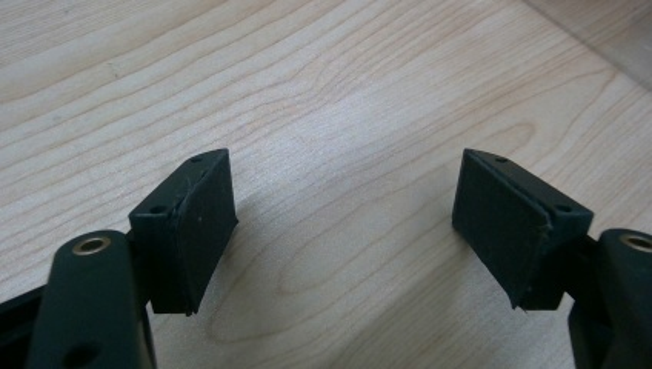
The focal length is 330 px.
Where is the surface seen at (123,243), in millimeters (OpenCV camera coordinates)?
(-40, 12, 66)

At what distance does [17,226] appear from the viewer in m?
0.10

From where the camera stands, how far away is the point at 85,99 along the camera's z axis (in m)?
0.12

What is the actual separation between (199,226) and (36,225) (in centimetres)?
6.5

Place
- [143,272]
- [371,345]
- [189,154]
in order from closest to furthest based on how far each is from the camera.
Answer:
1. [143,272]
2. [371,345]
3. [189,154]

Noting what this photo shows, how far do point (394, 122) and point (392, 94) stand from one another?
1.3 centimetres

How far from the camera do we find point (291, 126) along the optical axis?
118 mm

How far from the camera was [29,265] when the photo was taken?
0.316 feet

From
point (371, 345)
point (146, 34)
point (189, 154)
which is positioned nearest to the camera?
point (371, 345)

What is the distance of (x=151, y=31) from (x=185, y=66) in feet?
0.09

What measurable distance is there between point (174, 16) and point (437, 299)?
0.15 m

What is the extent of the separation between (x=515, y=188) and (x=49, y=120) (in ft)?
0.48

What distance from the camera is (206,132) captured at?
11.7 cm

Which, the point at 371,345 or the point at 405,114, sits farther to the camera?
the point at 405,114

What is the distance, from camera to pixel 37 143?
113 mm

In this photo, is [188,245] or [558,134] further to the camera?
[558,134]

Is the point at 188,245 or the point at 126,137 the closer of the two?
the point at 188,245

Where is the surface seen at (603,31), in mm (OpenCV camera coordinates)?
(119, -66, 143)

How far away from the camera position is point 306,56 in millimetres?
133

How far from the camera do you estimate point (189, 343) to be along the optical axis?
0.09 meters

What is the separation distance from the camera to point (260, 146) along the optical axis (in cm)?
11.5

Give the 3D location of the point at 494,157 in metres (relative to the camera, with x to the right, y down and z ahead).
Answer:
(0.042, -0.007, 0.083)

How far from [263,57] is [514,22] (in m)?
0.11
